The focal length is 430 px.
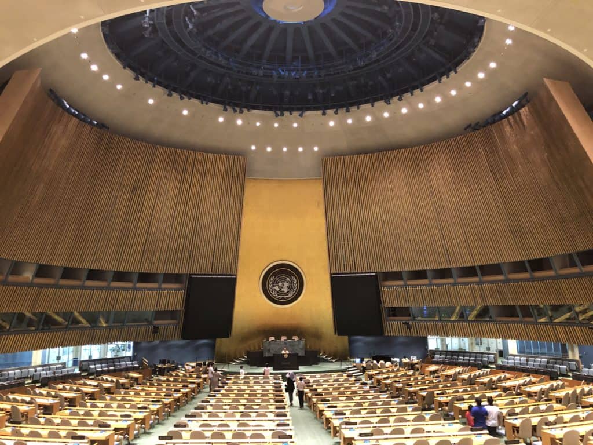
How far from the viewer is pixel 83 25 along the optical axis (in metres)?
4.94

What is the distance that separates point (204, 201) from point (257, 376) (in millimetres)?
8196

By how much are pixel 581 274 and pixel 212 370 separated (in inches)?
535

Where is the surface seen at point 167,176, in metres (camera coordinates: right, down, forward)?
(-5.74, -2.05, 19.30)

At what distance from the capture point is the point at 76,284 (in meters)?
17.5

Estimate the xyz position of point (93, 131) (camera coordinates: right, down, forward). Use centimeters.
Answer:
(-771, -347, 1645)

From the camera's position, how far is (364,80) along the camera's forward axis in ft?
60.4

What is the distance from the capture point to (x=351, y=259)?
2112cm

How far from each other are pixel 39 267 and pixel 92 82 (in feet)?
24.1

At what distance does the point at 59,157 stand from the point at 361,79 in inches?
479

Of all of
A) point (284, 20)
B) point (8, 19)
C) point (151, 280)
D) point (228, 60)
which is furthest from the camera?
point (151, 280)

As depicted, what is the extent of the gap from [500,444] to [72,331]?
15816 millimetres

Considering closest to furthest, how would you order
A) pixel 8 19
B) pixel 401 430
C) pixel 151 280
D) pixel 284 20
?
pixel 8 19 < pixel 401 430 < pixel 284 20 < pixel 151 280

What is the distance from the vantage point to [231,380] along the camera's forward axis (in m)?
16.3

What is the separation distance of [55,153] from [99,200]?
8.87ft

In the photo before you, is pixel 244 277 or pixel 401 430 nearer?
pixel 401 430

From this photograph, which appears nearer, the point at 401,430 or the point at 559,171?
the point at 401,430

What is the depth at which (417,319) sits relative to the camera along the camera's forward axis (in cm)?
2067

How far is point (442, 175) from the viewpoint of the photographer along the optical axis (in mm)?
18922

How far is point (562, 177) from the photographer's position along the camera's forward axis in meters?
14.2

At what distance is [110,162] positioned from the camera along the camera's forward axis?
57.0ft

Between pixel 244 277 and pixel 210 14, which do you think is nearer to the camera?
pixel 210 14

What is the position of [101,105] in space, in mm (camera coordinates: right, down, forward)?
(-7723, -4611, 17109)
